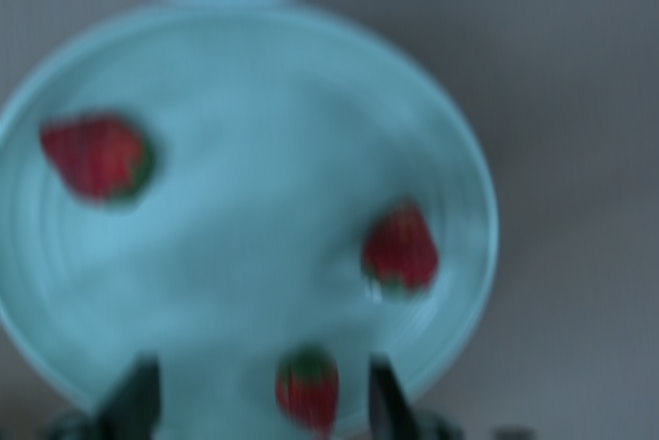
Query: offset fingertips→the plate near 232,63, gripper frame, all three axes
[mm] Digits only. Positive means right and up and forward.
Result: [-11, +113, +4]
